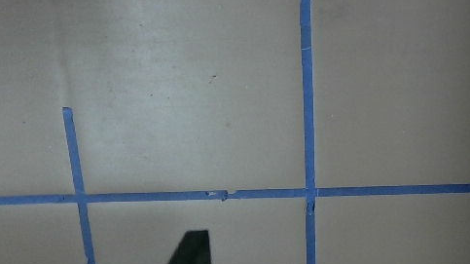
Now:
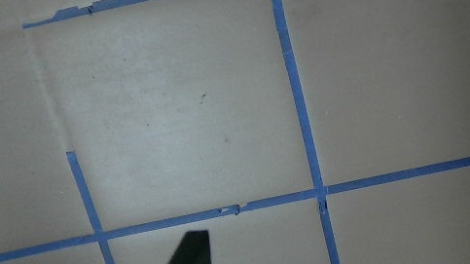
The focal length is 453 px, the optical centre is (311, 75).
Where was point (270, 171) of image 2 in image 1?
[264, 163]
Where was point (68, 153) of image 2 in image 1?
[65, 108]
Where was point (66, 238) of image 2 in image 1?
[45, 194]
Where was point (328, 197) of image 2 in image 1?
[317, 199]
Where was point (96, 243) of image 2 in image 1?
[75, 204]
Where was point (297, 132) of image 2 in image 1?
[299, 128]
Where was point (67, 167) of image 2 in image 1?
[61, 122]
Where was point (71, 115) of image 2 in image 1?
[75, 71]
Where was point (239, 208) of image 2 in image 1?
[227, 195]
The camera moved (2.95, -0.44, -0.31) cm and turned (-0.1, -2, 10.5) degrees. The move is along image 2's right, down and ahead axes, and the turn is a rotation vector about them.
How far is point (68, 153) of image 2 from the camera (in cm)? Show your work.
In image 1: (65, 108)
Lens distortion: small
With the camera's turn undone = (65, 108) rotated by (0.1, 2, -10.5) degrees = (95, 149)
Shift in x = 95 - 68 = 27 px
Pixels from centre = 95 - 311 = -216 px
Depth = (focal length · move right - pixels from centre · move ahead) / shift = (453 · 2.95 - (-216) · (-0.31)) / 27 = (1336.35 - 66.96) / 27 = 1269.39 / 27 = 47.0 cm
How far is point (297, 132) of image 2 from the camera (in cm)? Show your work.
In image 1: (299, 128)
Lens distortion: small
With the camera's turn undone = (299, 128) rotated by (0.1, 2, -10.5) degrees = (325, 127)
Shift in x = 325 - 297 = 28 px
Pixels from centre = 325 - 311 = 14 px
Depth = (focal length · move right - pixels from centre · move ahead) / shift = (453 · 2.95 - 14 · (-0.31)) / 28 = (1336.35 - (-4.34)) / 28 = 1340.69 / 28 = 47.9 cm
